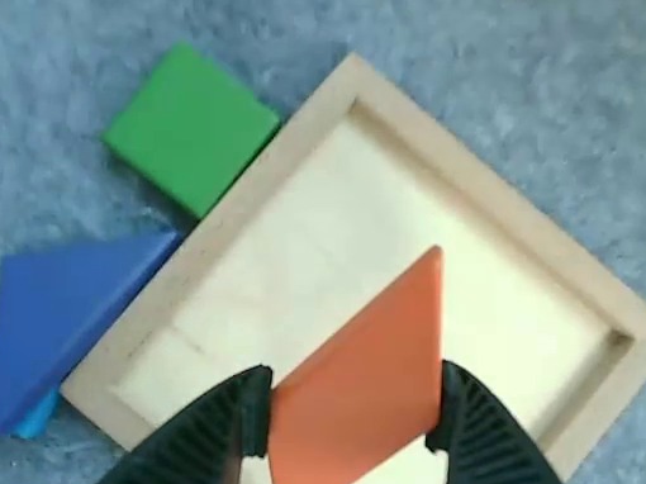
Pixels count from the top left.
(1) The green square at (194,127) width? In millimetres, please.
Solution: 34 mm
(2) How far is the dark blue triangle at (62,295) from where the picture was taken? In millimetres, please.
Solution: 146 mm
